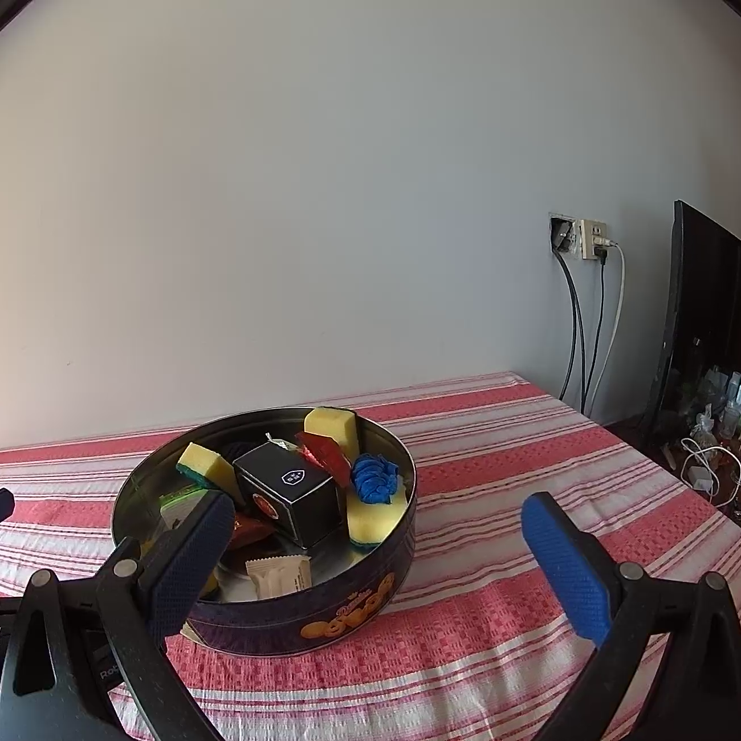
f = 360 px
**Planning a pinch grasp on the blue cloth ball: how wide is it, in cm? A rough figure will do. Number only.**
4

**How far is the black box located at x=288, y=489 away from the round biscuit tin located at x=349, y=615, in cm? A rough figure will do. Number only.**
11

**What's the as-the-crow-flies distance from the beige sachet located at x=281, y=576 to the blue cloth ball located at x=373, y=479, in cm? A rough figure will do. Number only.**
11

